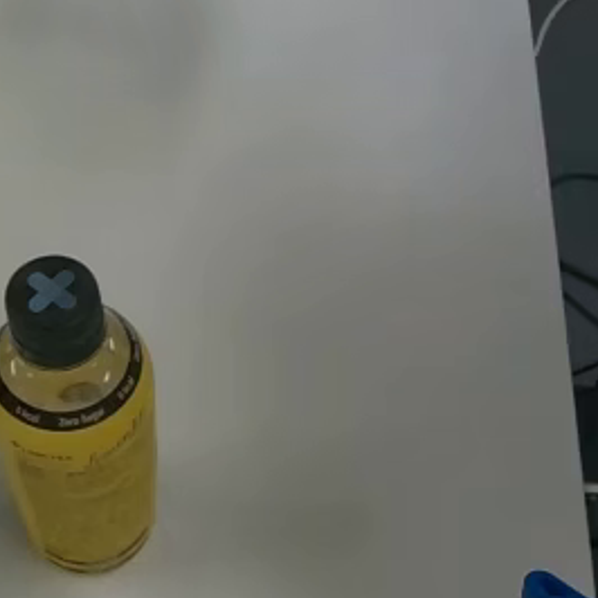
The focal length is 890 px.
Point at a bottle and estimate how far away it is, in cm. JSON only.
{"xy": [70, 401], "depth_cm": 29.6}
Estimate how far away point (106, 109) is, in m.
0.60
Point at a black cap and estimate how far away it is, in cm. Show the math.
Position in the image: (50, 311)
Opposite edges: (45, 256), (64, 367)
Apparent size = sqrt((64 - 45)**2 + (367 - 256)**2) = 113 px
Actual size ~ 3.6 cm
Distance from the camera = focal length * actual size / apparent size = 890 * 3.6 / 113 = 28.4 cm
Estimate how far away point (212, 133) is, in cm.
59.4
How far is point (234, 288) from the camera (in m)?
0.53
